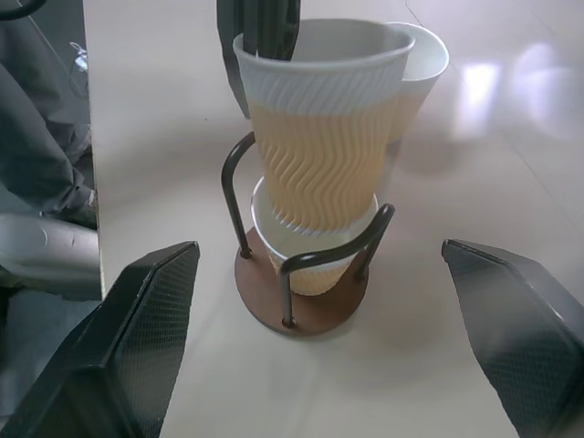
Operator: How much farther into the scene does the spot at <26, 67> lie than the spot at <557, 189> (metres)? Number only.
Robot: 0.596
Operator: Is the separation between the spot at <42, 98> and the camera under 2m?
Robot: Yes.
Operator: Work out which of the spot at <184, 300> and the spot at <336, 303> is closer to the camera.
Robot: spot at <184, 300>
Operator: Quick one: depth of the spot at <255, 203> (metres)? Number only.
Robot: 0.205
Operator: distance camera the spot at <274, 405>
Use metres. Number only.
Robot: 0.234
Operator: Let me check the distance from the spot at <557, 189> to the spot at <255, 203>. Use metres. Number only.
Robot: 0.288
